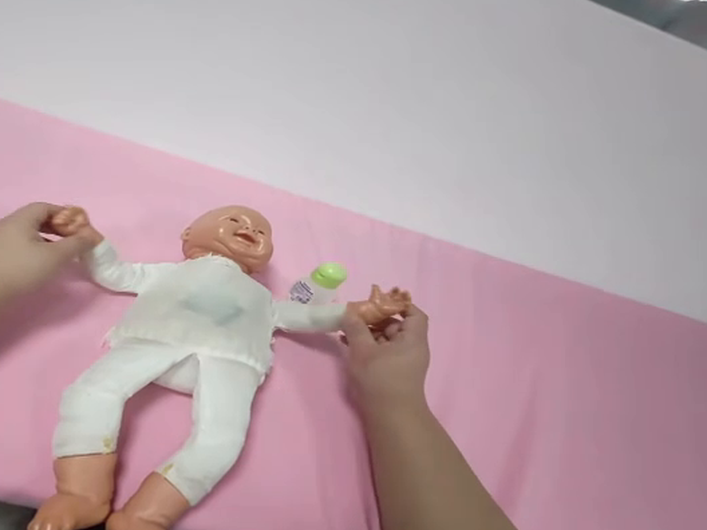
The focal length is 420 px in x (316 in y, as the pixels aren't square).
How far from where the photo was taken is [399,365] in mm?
436

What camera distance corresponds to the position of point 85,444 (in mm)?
248

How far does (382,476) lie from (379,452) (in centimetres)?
2.7

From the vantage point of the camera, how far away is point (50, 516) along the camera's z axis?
0.674 feet

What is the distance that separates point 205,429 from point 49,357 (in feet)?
0.58

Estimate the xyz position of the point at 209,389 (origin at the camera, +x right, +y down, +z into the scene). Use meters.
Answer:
(-0.117, 0.140, 0.329)

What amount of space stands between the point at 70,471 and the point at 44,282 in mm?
205

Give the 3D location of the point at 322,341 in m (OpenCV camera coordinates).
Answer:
(-0.038, 0.126, 0.530)

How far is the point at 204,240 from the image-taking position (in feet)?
1.55

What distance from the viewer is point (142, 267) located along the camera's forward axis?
0.46 m

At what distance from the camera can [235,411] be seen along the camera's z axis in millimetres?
329

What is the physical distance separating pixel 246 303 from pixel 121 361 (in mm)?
165

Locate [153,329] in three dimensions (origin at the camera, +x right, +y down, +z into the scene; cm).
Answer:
(-18.5, 8.0, 36.0)

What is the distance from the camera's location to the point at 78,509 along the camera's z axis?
0.722 feet

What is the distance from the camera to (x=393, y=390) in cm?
42.0

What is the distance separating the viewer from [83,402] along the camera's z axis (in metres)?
0.26

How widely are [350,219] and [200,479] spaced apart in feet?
2.40
